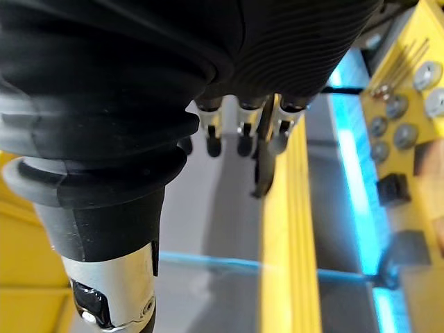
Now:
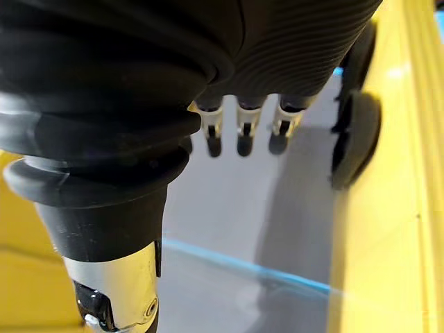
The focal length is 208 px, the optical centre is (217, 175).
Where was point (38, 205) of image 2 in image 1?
on the gripper
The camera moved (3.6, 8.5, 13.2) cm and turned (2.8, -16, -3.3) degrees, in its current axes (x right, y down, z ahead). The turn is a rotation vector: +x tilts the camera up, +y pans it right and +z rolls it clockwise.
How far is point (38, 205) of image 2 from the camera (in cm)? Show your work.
Match in image 1: it moves with the camera, so can't triangulate
Estimated depth ≈ 5.6 cm
